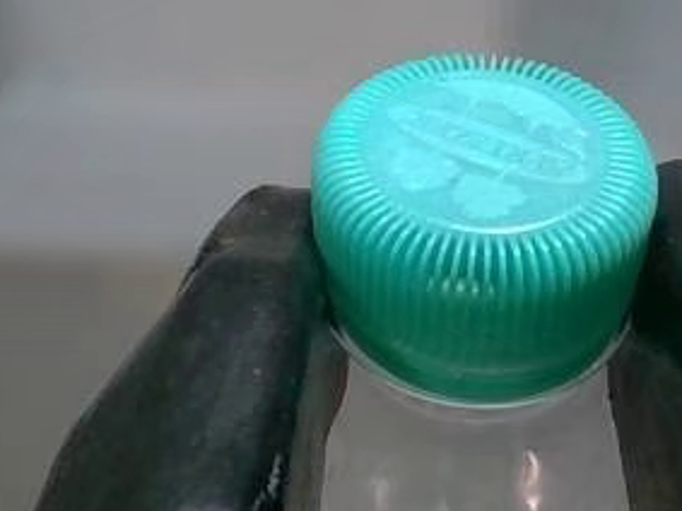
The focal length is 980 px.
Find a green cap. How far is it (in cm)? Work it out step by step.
Location: (480, 181)
Opposite edges: (316, 228), (647, 228)
Size in the image = 647 - 316 = 331 px
Physical size ≈ 2.8 cm
Distance from the camera = focal length * physical size / size in the image = 980 * 2.8 / 331 = 8.3 cm
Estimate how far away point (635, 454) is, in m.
0.087
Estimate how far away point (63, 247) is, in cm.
26.9
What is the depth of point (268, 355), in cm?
6.8
